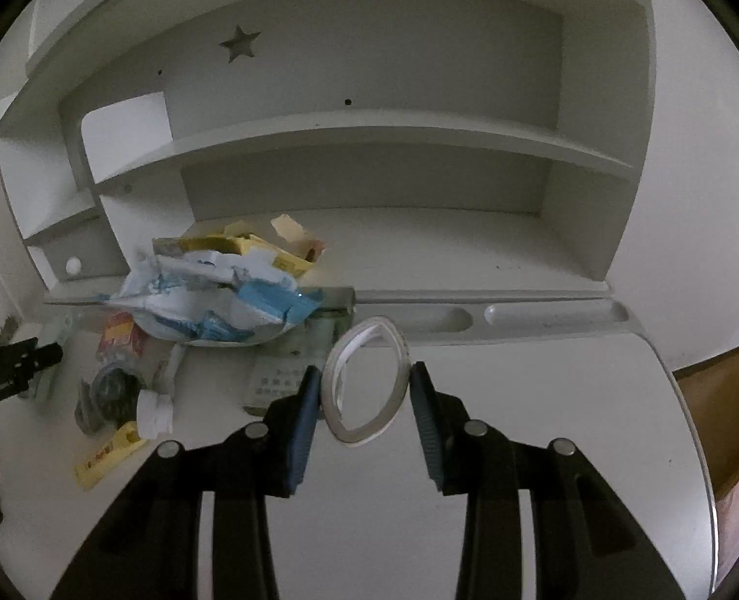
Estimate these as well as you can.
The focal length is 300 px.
Q1. Tell me how far into the scene the spot at [199, 105] sits, measured from the camera. [inches]
A1. ~10.5 inches.

Q2. please estimate depth for the crumpled blue-and-white plastic bag at pixel [209, 299]
[inches]
A2. ~6.3 inches.

Q3. What's the length of the vector from the pen groove at pixel [555, 316] to the crumpled blue-and-white plastic bag at pixel [209, 299] (inches)?
A3. ~10.4 inches.

Q4. Could you work out the distance between the spot at [489, 234] and the spot at [455, 317] (inches)?
A4. ~5.8 inches.

Q5. Given the spot at [326, 474] and the pen groove at pixel [555, 316], return the one farther from the camera.
A5. The pen groove at pixel [555, 316].

Q6. Estimate the distance that separates the spot at [326, 474] and the spot at [387, 196]. [inches]
A6. ~12.5 inches.

Q7. In three-dimensional space, how far apart are the spot at [199, 105] and the spot at [379, 82] (inches)?
A7. ~8.7 inches.

